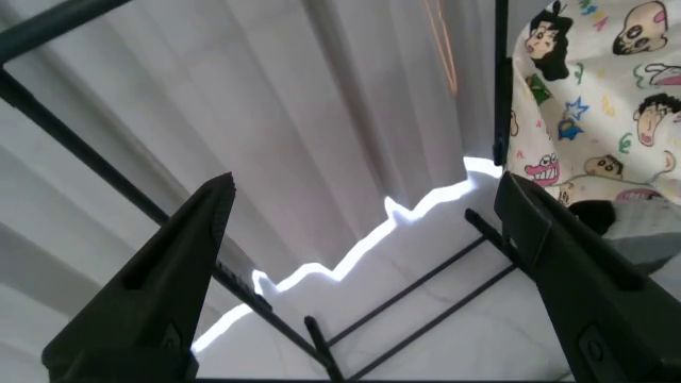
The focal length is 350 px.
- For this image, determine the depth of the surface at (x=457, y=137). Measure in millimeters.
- The surface at (x=457, y=137) sits about 1235 mm away.
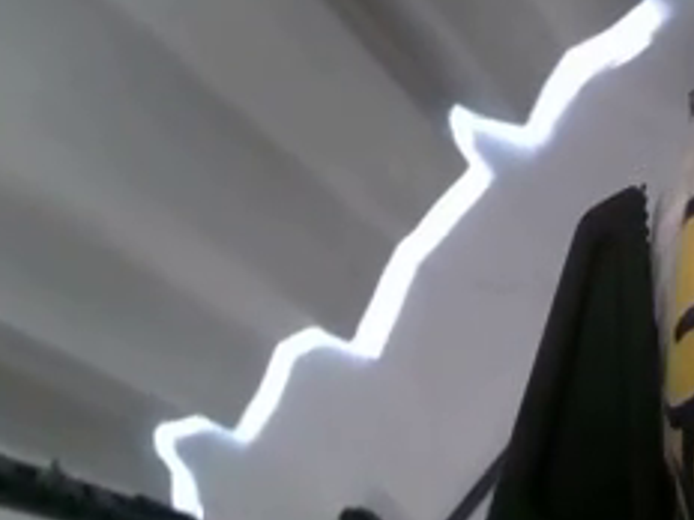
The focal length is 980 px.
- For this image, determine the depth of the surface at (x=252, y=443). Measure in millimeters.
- The surface at (x=252, y=443) sits about 1317 mm away.
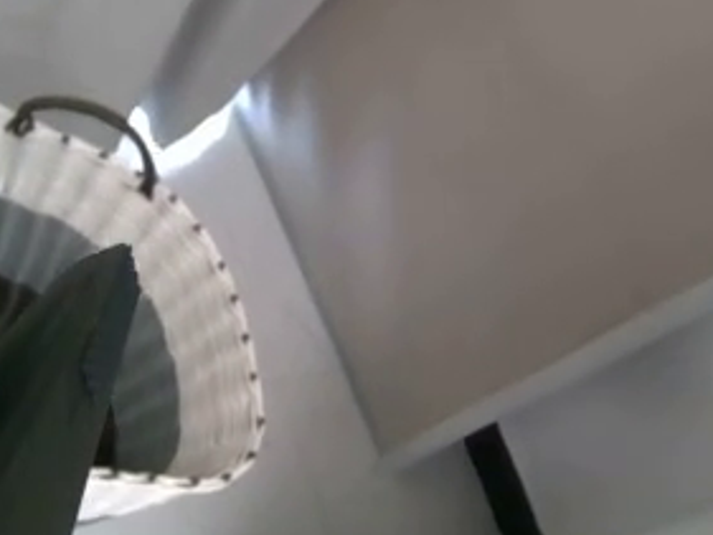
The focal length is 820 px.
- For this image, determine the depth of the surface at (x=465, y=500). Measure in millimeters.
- The surface at (x=465, y=500) sits about 1544 mm away.
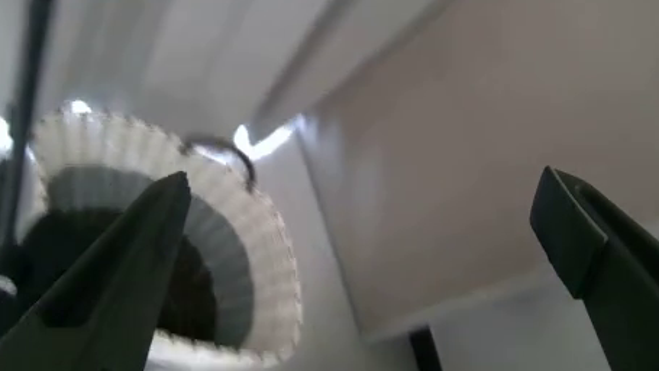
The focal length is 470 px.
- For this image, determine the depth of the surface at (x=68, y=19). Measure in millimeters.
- The surface at (x=68, y=19) sits about 862 mm away.
